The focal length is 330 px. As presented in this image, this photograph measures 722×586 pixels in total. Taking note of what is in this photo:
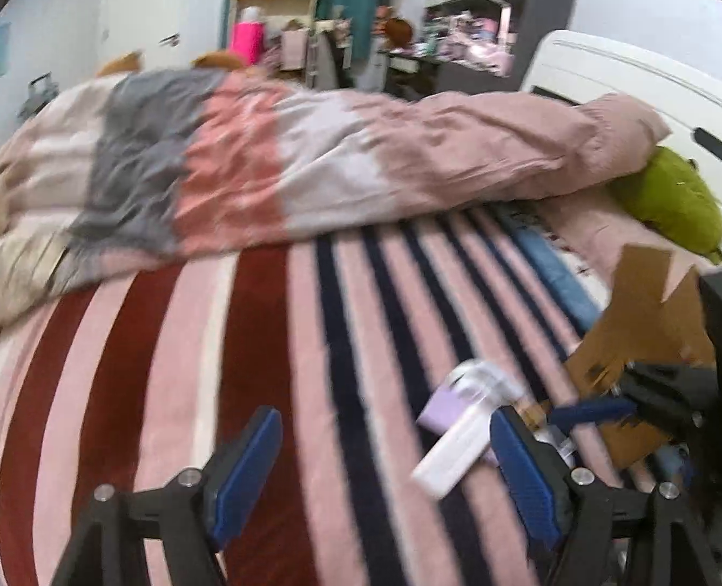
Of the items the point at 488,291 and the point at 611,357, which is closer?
the point at 611,357

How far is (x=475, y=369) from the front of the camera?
0.28 m

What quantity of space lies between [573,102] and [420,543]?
1.38 metres

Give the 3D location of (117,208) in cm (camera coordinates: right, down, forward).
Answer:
(-35.4, -13.1, 37.5)

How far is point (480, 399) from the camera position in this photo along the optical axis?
0.869 feet

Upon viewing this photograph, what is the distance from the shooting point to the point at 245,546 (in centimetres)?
17.5

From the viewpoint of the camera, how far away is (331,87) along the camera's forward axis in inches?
62.83

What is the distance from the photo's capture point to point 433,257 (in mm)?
474

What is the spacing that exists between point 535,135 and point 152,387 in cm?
64.7

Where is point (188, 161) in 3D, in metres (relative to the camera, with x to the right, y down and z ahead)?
(-0.240, -0.186, 0.390)

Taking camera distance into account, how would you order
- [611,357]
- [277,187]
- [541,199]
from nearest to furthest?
1. [611,357]
2. [277,187]
3. [541,199]

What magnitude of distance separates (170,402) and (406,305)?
0.28 meters

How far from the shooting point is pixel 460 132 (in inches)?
19.47

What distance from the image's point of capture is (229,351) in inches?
12.12

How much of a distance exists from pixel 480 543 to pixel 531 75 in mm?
1618

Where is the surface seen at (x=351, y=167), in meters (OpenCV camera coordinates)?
(-0.016, -0.181, 0.455)

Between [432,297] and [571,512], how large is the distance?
357 millimetres

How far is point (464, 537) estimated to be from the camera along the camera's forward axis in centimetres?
19.6

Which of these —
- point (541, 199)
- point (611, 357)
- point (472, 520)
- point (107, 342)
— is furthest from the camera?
point (541, 199)

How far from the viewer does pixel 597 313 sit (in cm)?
41.9

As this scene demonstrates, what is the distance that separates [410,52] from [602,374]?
201.9 cm

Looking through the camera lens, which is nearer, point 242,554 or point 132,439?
point 242,554

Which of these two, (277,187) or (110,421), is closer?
(110,421)
